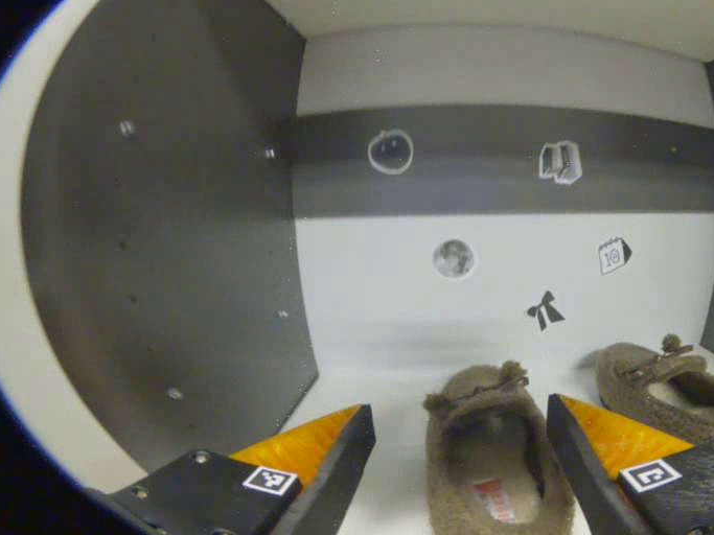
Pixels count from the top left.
**Find the distance between the surface at <393, 384> and the camera. Use cm. Number only.**
37.5

**Depth estimate for the surface at <591, 261>, please. Use cm. Number only.**
29.3

**I'm trying to tell which is farther from the camera, the surface at <676, 112> or the surface at <649, 457>.**
surface at <676, 112>

**Depth of the surface at <446, 98> from the viewer? Use cm. Number only.**
29.0

